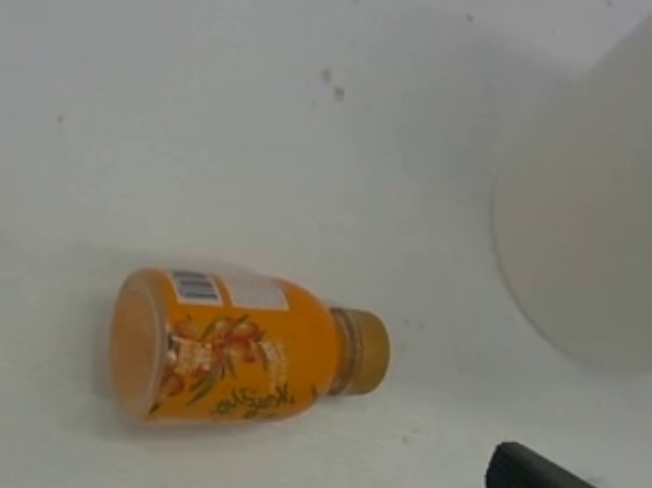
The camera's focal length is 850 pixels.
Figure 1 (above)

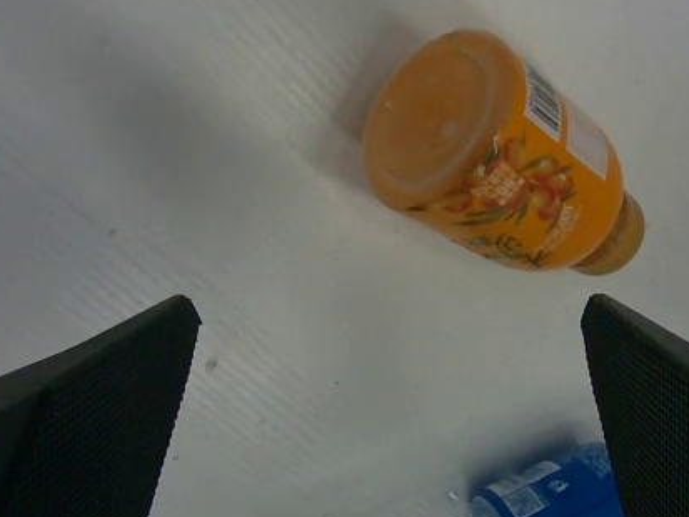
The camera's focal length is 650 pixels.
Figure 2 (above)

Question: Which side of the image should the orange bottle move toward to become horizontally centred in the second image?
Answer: left

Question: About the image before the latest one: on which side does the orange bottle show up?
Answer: left

